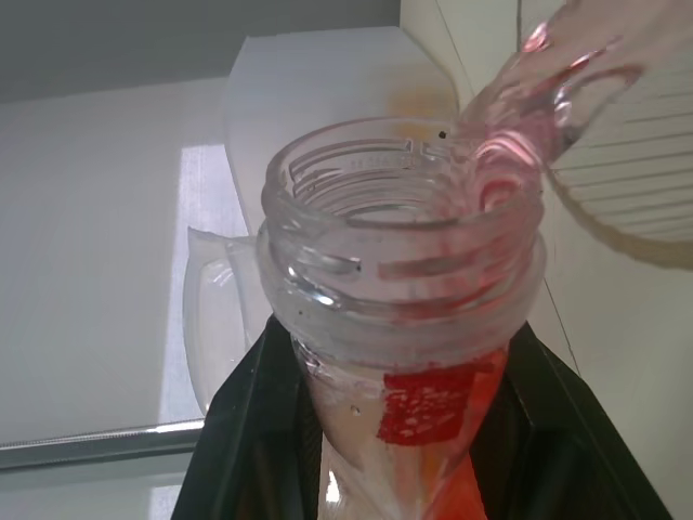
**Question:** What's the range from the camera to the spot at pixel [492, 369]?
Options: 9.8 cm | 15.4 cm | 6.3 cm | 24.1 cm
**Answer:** 6.3 cm

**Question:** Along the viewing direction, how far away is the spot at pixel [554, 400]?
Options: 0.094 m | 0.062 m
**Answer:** 0.062 m

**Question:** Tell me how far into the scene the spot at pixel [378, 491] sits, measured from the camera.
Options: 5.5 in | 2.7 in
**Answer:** 2.7 in

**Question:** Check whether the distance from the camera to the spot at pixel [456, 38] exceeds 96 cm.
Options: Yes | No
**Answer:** No

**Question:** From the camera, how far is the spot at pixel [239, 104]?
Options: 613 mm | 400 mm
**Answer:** 400 mm

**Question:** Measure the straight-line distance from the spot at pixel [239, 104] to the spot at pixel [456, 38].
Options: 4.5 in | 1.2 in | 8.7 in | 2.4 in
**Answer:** 8.7 in

